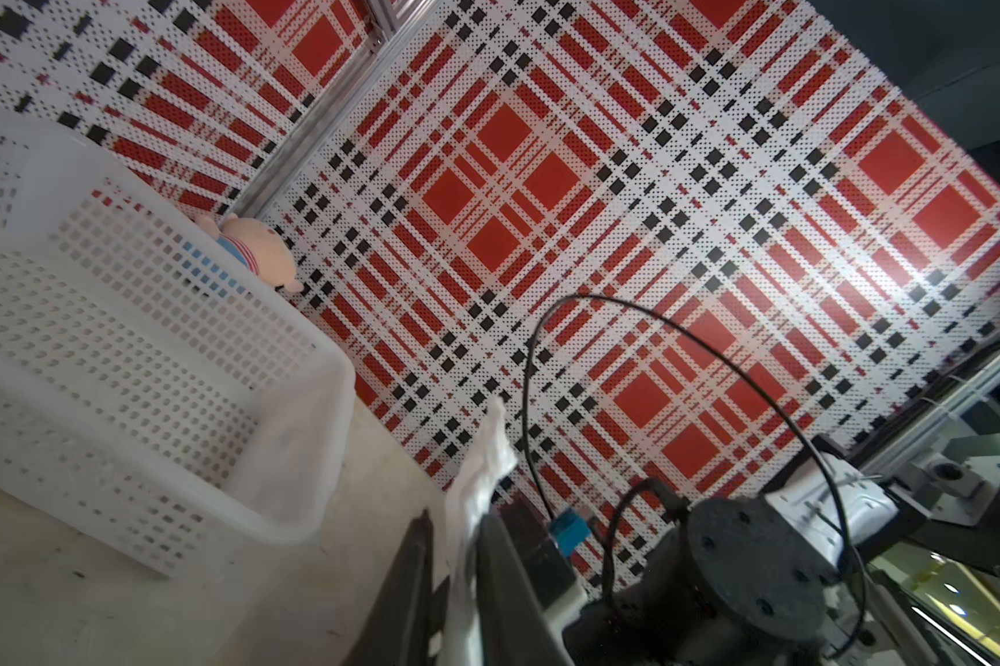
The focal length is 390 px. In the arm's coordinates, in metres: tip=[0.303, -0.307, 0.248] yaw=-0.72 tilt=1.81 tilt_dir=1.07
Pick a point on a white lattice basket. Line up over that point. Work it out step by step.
White lattice basket: at (105, 369)
Going straight down, the gripper lands at: (452, 536)
Error right in the image ≈ -0.201 m
Error up in the image ≈ 0.238 m
Image right, in the arm's axes = (cos(yaw), sin(yaw)) = (cos(-0.72), sin(-0.72)) = (0.752, -0.659)
Image up, in the arm's axes = (-sin(yaw), cos(yaw)) = (0.659, 0.752)
Move = error right × image right + error up × image up = -0.201 × (0.752, -0.659) + 0.238 × (0.659, 0.752) = (0.006, 0.311) m
New position = tip + move = (0.303, -0.307) + (0.006, 0.311) = (0.309, 0.004) m
Length of the move = √(0.006² + 0.311²) = 0.311 m
Lined up already (within 0.02 m)? 0.311 ≥ 0.02, so no
